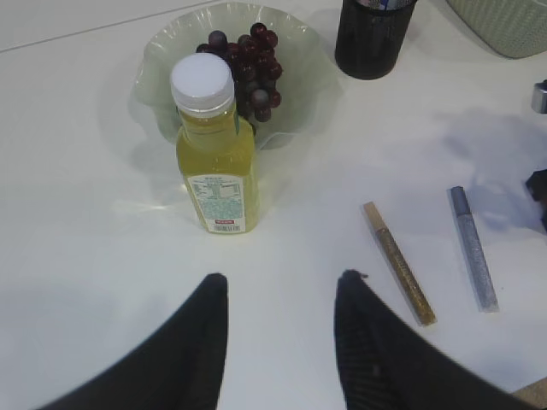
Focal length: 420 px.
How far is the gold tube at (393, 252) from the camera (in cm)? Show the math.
True size ≈ 13.0 cm
Endpoints: (368, 203), (430, 324)
Size in pixels = sqrt((430 - 368)^2 + (324 - 203)^2) = 136 px
Depth = focal length * true size / size in pixels = 420 * 13.0 / 136 = 40.1 cm
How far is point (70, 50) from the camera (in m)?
0.553
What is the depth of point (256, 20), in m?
0.518
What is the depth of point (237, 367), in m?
0.376
